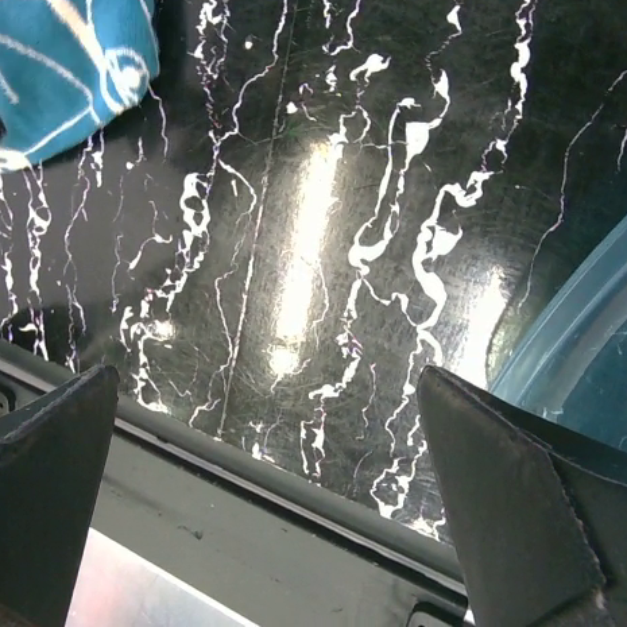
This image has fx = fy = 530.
<question>Could you tell me how far to the left or right the cloth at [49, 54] is from the fingers?</question>
<answer>14.1 centimetres to the left</answer>
<question>How far forward, along the gripper's axis, is the cloth from the tips of the jaws?</question>
<answer>26.3 centimetres</answer>
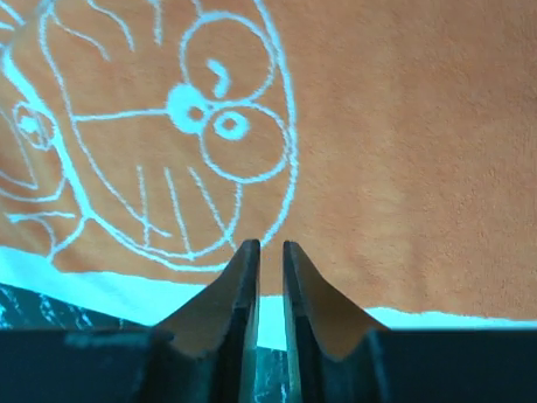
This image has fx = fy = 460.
<question>Could you tell me how far to the left or right the cloth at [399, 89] is from the fingers?</question>
<answer>5.9 centimetres to the right</answer>
<question>How far forward, along the gripper's axis, is the cloth from the tips of the jaws?</question>
<answer>8.7 centimetres</answer>
